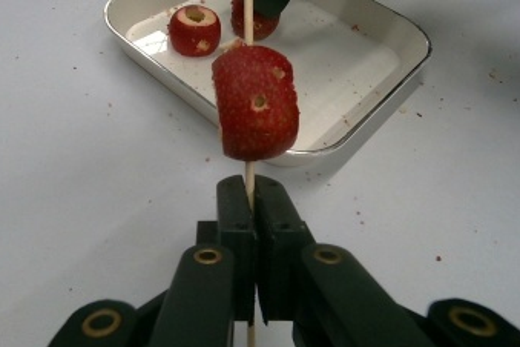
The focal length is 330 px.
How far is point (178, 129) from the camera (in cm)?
16.3
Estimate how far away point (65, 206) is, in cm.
13.5
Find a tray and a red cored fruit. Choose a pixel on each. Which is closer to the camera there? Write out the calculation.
Tray: pixel (356, 49), depth ≈ 21.0 cm
Red cored fruit: pixel (194, 25), depth ≈ 17.5 cm
Comparison: 17.5 < 21.0
Closer: red cored fruit
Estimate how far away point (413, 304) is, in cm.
12.6
